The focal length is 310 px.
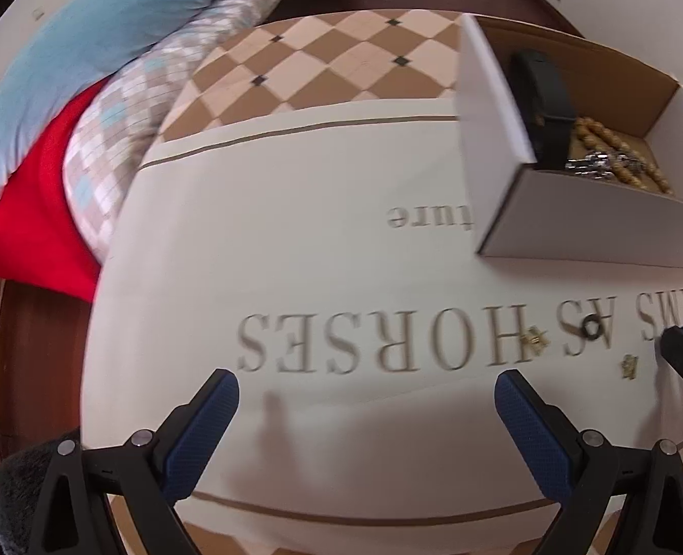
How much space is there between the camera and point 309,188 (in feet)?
0.576

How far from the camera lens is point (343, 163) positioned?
17.8 centimetres

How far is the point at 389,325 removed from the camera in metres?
0.142

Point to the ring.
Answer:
[590, 327]

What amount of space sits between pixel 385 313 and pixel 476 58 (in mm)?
130

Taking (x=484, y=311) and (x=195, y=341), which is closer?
(x=484, y=311)

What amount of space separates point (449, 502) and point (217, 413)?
0.353 ft

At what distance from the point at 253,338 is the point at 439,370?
0.299 ft

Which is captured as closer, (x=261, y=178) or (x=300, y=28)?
(x=261, y=178)

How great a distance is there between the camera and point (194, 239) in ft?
0.588

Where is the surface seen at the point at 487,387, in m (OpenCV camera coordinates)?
(0.065, 0.050, 0.125)

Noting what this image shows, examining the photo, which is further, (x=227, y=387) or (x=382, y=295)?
(x=382, y=295)

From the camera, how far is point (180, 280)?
17.1 cm

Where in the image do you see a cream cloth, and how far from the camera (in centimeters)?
[312, 250], 16.2 centimeters

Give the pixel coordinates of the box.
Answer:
(607, 220)

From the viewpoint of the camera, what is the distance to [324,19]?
254 millimetres

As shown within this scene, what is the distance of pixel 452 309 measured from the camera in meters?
0.139

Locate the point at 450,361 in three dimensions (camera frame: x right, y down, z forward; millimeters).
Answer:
(49, 38, 132)

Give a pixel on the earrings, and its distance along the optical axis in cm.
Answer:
[533,340], 12.7 cm

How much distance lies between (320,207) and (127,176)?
22.2 centimetres

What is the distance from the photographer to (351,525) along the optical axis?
0.371 feet
